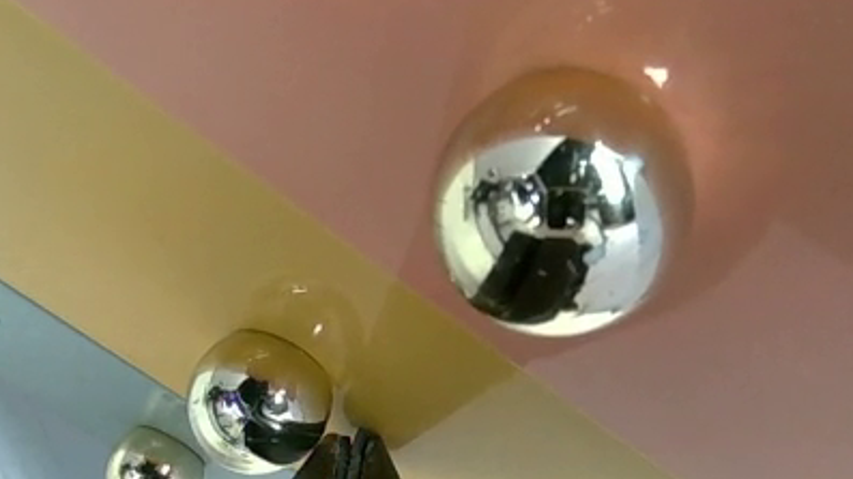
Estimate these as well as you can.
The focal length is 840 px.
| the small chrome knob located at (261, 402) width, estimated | 2.2 cm. |
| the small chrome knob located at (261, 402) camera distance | 13.0 cm. |
